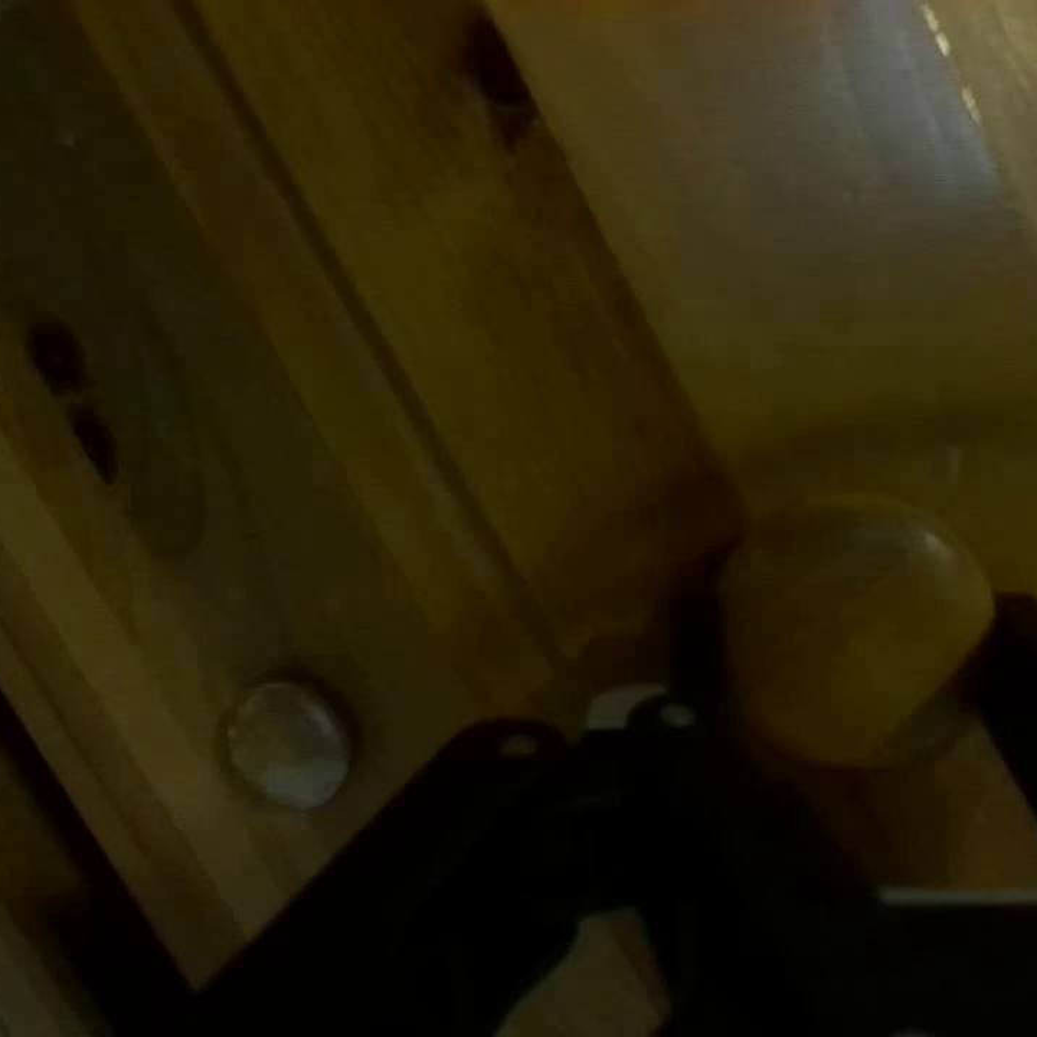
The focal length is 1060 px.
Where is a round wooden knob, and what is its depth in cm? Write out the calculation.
Pixel: (853, 592)
Edges: (843, 498), (875, 764)
Apparent size = sqrt((875 - 843)^2 + (764 - 498)^2) = 268 px
Actual size ≈ 4.2 cm
Distance = focal length * actual size / apparent size = 1060 * 4.2 / 268 = 16.6 cm
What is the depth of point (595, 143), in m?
0.178
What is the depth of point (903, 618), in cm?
16.5
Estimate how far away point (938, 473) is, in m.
0.178
